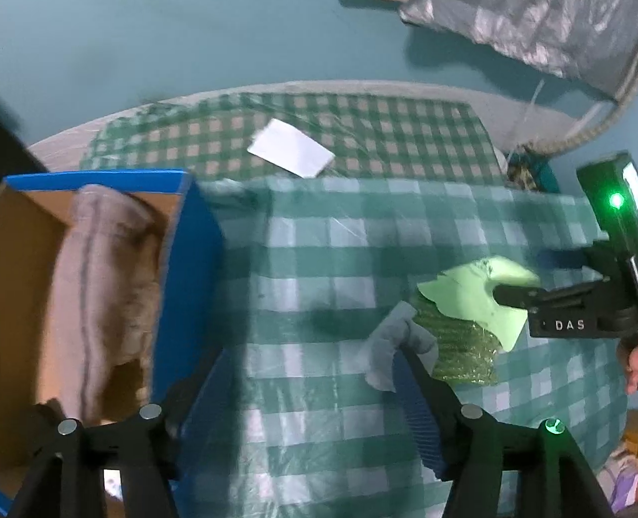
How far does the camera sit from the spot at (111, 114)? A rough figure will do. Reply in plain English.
About 68 cm from the camera.
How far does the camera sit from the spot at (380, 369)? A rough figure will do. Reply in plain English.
About 21 cm from the camera.
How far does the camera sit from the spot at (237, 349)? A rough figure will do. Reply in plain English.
About 25 cm from the camera.
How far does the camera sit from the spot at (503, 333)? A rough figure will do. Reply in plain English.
About 26 cm from the camera.
